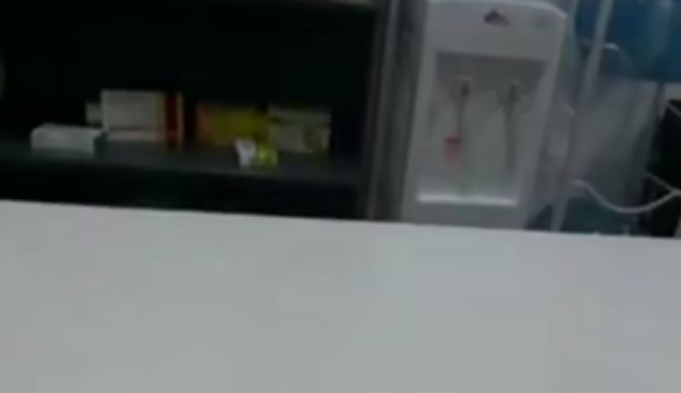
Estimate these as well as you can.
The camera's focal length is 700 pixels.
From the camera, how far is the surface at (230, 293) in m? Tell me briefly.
Approximately 0.47 m.
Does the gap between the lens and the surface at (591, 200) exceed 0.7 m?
yes
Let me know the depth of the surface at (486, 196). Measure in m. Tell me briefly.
Maybe 1.53 m.
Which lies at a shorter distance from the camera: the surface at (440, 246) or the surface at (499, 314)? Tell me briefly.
the surface at (499, 314)
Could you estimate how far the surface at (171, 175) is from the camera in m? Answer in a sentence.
It's about 1.53 m away.
